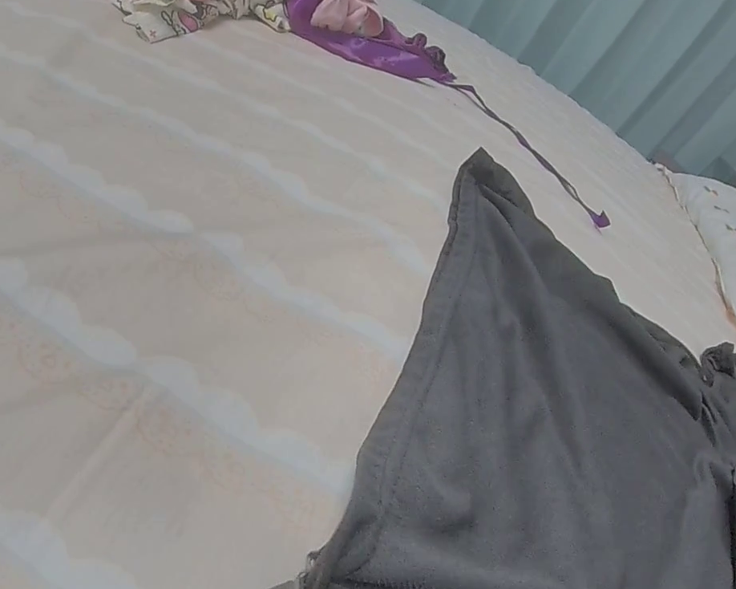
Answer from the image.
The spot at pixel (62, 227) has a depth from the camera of 7 inches.
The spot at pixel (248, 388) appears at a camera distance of 6 inches.
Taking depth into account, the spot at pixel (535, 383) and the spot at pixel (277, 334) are 6 inches apart.
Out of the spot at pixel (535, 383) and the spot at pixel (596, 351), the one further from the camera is the spot at pixel (596, 351).
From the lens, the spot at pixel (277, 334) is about 7 inches away.
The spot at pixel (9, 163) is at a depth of 7 inches.
